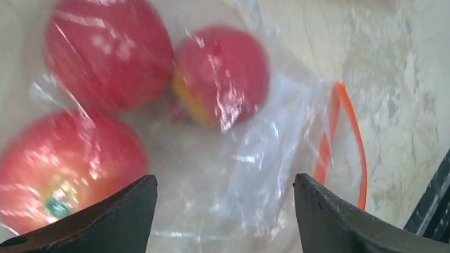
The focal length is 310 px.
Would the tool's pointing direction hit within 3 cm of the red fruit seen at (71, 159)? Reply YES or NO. NO
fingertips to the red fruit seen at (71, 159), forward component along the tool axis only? 1.2 cm
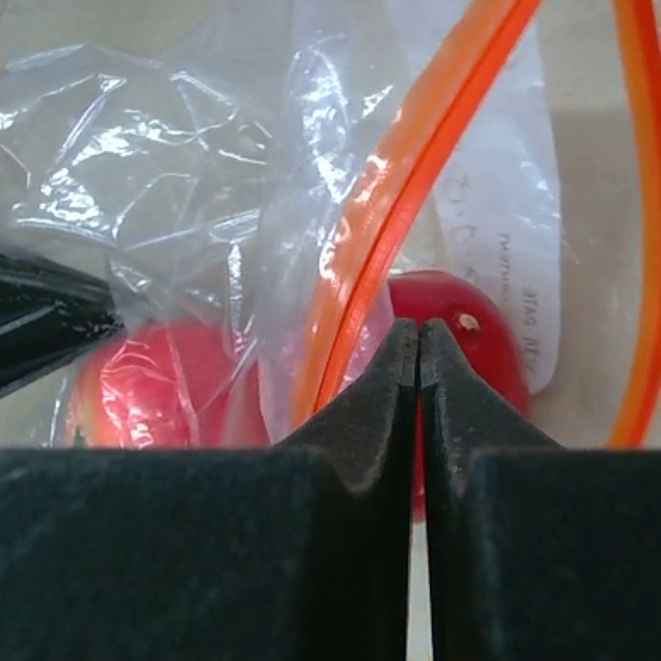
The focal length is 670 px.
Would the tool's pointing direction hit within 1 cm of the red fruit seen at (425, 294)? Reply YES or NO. NO
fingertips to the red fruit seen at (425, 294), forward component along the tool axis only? 3.3 cm
